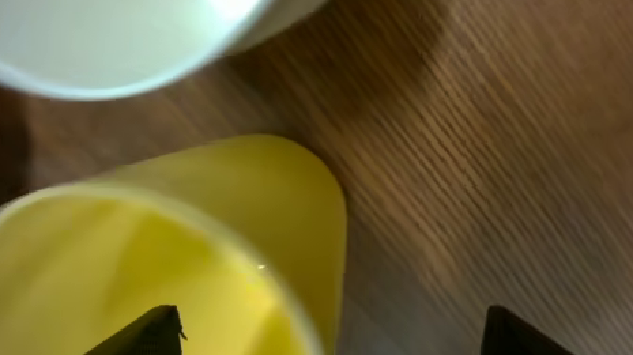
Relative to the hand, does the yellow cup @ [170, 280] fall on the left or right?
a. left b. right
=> a
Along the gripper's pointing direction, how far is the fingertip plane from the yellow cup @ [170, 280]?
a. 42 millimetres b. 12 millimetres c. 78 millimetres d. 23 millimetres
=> a
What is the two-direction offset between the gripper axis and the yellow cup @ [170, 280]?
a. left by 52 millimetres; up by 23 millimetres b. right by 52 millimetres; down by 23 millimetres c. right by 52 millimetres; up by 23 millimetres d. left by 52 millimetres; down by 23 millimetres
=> d
